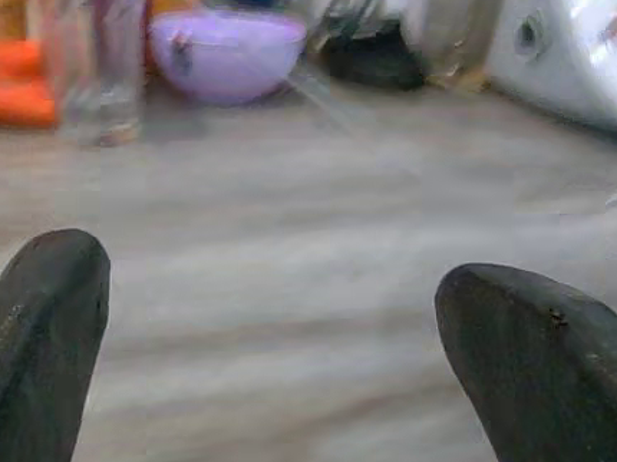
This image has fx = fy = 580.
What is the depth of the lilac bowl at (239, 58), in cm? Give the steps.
True size: about 12.3 cm
Edge pixels: (155, 58), (297, 58)
Apparent size = 297 - 155 = 142 px
Distance = focal length * true size / apparent size = 580 * 12.3 / 142 = 50.2 cm
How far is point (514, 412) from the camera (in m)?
0.081
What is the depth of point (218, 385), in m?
0.206
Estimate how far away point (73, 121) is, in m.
0.406
